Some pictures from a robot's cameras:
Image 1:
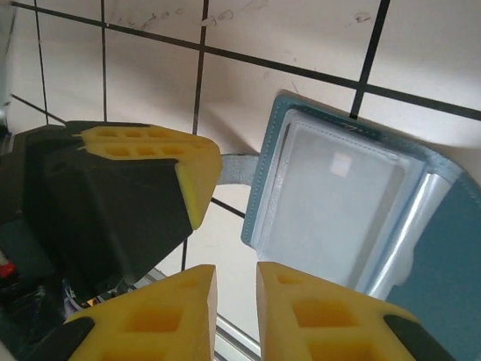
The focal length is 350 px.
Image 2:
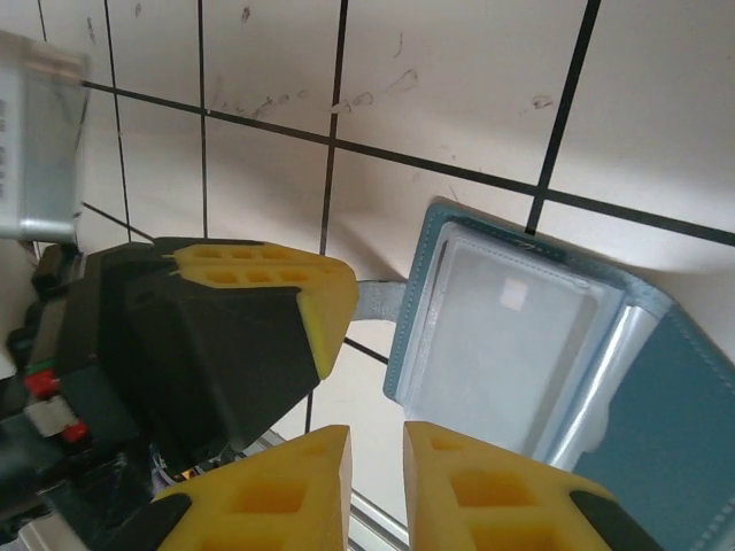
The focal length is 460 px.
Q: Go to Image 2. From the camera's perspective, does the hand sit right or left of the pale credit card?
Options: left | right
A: left
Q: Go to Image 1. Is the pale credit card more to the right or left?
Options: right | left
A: right
